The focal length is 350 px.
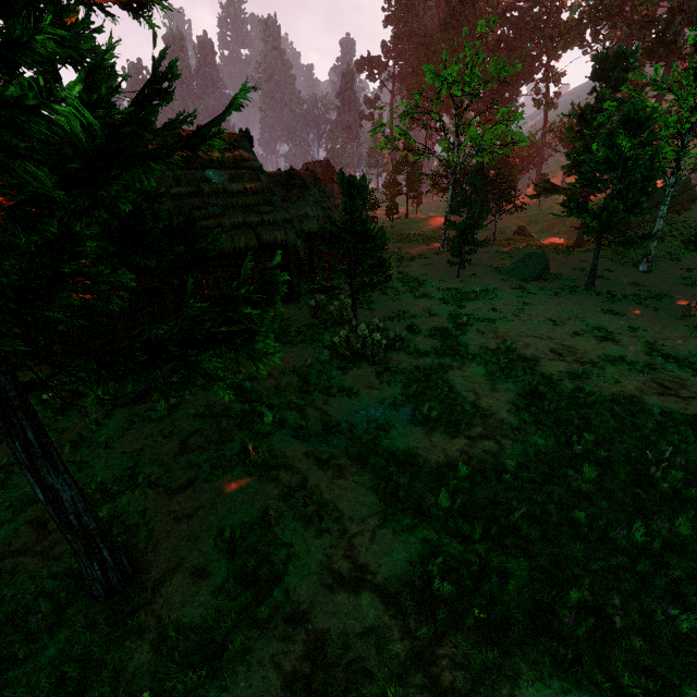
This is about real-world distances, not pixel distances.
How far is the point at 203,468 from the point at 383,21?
81.1m

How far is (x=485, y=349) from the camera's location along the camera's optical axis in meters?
13.2

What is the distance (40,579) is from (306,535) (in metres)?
4.02

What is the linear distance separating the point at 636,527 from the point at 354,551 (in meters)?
4.83

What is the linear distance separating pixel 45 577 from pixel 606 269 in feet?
96.9

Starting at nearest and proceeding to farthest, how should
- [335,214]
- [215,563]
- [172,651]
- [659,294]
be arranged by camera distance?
1. [172,651]
2. [215,563]
3. [659,294]
4. [335,214]

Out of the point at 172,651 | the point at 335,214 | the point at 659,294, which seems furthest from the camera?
the point at 335,214

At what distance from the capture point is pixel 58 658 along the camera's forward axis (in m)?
4.12

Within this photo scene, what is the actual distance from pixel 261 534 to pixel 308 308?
1332cm

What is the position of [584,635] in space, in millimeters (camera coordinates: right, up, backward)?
(2751, -3348, -4066)

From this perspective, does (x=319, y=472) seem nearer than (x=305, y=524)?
No

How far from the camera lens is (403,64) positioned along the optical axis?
63844 millimetres

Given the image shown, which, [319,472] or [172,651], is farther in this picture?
[319,472]

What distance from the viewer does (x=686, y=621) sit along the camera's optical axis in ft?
13.1

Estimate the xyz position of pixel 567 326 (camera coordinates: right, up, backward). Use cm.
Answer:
(946, 96, -1502)

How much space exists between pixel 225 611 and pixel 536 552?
183 inches

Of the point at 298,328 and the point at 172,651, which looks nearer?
the point at 172,651

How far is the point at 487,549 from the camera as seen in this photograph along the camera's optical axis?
5145 millimetres

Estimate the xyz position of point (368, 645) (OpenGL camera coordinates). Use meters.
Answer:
(0.24, -3.55, -4.16)

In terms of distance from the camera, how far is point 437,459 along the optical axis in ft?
26.0

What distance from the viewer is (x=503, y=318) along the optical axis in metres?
16.2

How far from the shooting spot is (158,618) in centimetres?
449

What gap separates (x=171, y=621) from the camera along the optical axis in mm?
4445
